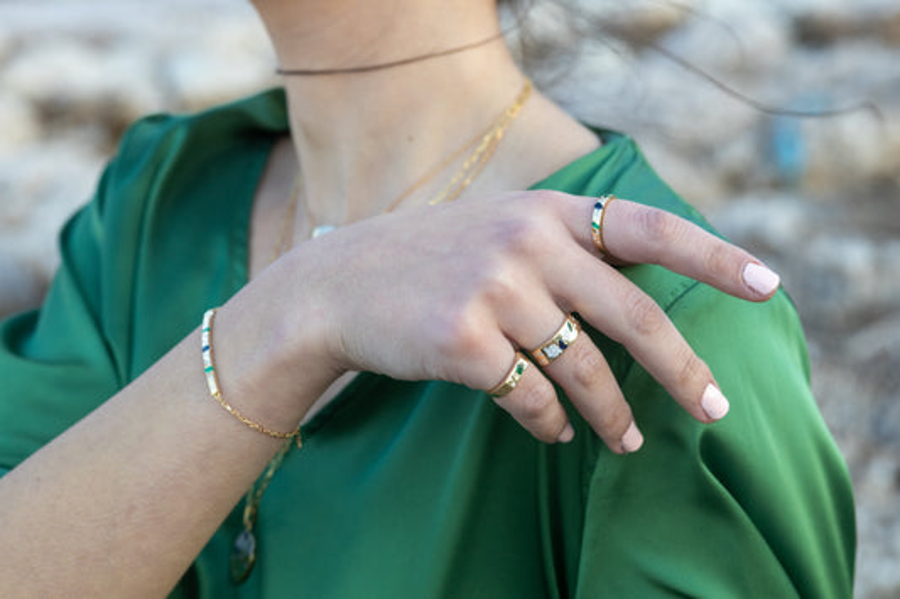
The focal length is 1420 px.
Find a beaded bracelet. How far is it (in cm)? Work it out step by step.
Position in the image: (216, 383)
Opposite edges: (203, 314), (298, 447)
Apparent size = sqrt((298 - 203)^2 + (447 - 314)^2) = 163 px
Real size ≈ 6.0 cm
Distance from the camera = focal length * real size / apparent size = 1420 * 6.0 / 163 = 52.3 cm
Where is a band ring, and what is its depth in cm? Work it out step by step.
Position in the image: (600, 221)
Opposite edges: (600, 252), (601, 196)
Apparent size = sqrt((601 - 600)^2 + (252 - 196)^2) = 56 px
Real size ≈ 1.8 cm
Distance from the camera = focal length * real size / apparent size = 1420 * 1.8 / 56 = 45.6 cm
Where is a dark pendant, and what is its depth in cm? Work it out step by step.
Position in the image: (243, 555)
Opposite edges: (238, 582), (247, 530)
Apparent size = sqrt((247 - 238)^2 + (582 - 530)^2) = 53 px
Real size ≈ 2.1 cm
Distance from the camera = focal length * real size / apparent size = 1420 * 2.1 / 53 = 56.3 cm
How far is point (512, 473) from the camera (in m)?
0.522
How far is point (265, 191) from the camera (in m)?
0.717
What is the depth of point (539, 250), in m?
0.456
